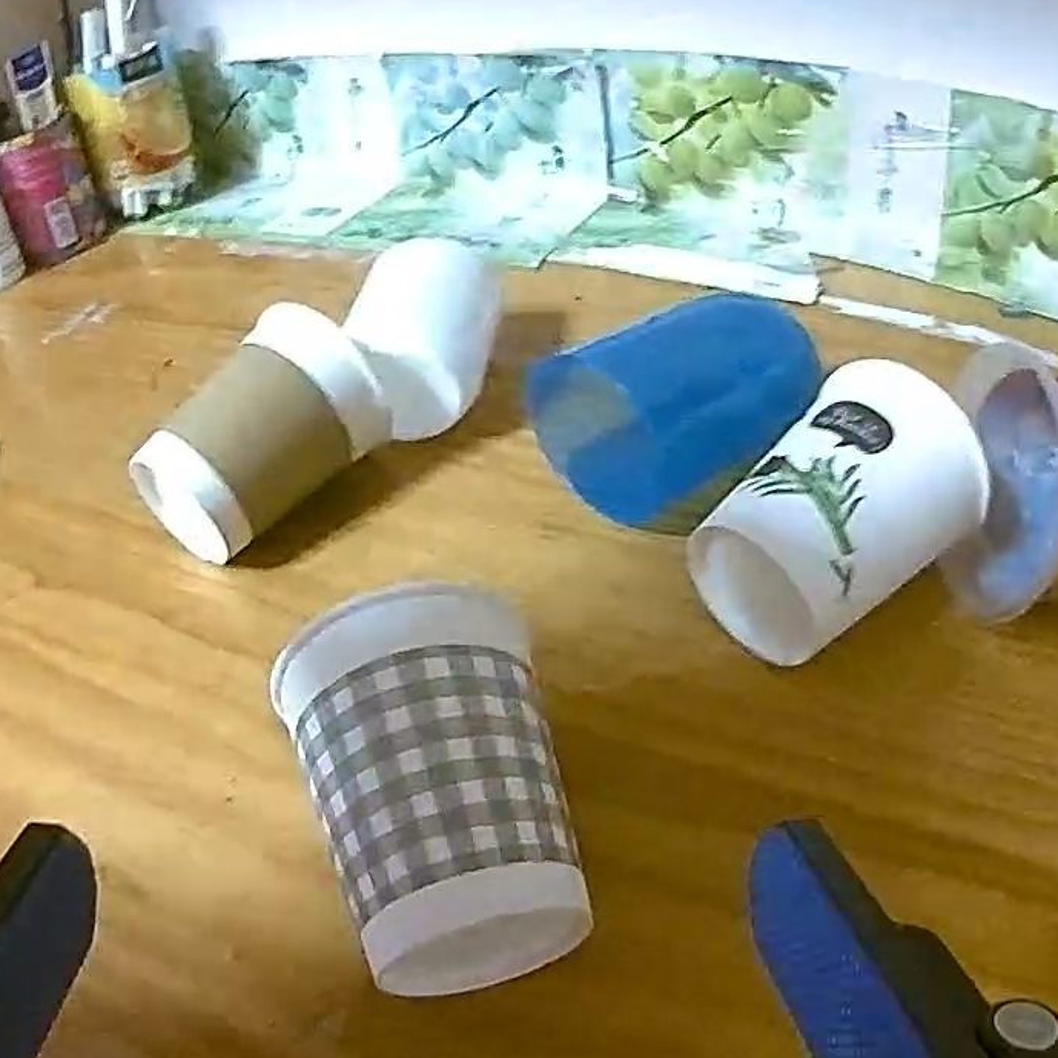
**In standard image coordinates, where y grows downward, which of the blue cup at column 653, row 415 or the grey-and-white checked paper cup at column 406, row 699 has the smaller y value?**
the blue cup

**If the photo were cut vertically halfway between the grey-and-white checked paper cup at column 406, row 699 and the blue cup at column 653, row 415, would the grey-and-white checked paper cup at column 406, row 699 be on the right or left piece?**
left

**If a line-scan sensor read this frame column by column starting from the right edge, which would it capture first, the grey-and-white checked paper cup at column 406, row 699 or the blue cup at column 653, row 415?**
the blue cup

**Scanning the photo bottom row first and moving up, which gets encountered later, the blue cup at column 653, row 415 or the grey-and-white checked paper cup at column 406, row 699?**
the blue cup

